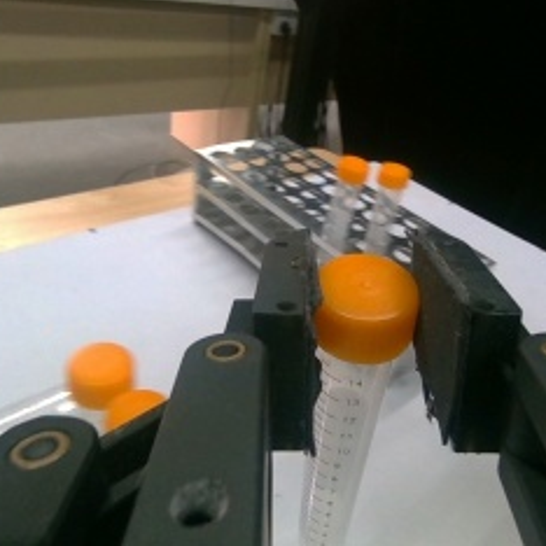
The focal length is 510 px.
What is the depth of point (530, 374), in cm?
6.7
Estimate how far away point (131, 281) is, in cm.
39.3
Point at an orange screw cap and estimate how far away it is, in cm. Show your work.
Pixel: (369, 295)
Opposite edges: (321, 304), (416, 314)
Apparent size = √((416 - 321)² + (314 - 304)²) = 96 px
True size ≈ 1.8 cm
Depth = focal length · true size / apparent size = 510 · 1.8 / 96 = 9.6 cm
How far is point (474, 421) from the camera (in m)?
0.081
